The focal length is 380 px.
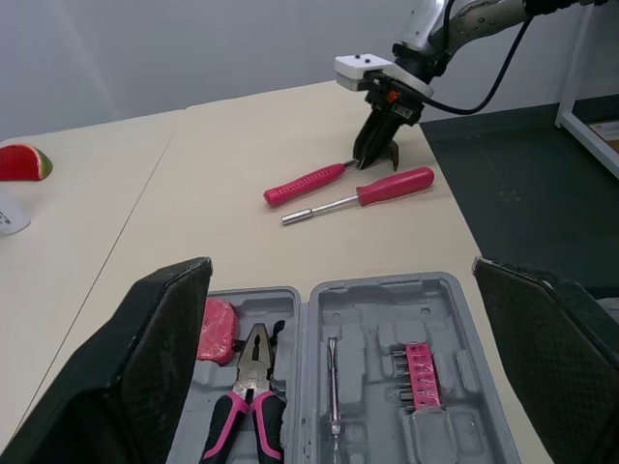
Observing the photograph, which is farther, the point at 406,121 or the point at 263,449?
the point at 406,121

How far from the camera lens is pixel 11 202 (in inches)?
19.95

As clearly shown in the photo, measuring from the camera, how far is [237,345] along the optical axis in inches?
12.01

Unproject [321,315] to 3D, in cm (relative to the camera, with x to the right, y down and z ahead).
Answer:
(0.8, 6.7, 30.8)

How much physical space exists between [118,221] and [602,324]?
0.520 meters

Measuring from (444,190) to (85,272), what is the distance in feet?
1.352

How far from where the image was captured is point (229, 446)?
0.818 ft

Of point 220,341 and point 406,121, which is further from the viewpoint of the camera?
point 406,121

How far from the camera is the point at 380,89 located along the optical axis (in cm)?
40.7

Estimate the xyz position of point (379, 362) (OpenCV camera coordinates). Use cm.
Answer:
(4.9, 9.4, 27.2)

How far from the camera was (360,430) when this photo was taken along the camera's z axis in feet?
0.799

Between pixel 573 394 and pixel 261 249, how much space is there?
348 millimetres

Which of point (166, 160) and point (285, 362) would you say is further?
point (166, 160)

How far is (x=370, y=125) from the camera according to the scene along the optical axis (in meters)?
0.447

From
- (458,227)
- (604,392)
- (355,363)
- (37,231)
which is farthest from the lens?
(37,231)

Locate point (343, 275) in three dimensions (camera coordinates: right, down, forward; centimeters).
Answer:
(3.0, 3.9, 35.3)

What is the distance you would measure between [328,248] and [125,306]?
31.8 centimetres

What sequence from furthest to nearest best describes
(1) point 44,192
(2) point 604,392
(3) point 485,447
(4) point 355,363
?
1. (1) point 44,192
2. (4) point 355,363
3. (3) point 485,447
4. (2) point 604,392

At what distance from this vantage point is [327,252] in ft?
1.245

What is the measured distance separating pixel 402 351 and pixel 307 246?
0.155 metres

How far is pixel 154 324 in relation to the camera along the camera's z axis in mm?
65

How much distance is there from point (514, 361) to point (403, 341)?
0.650 ft

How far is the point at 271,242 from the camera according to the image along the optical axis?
40.5 cm
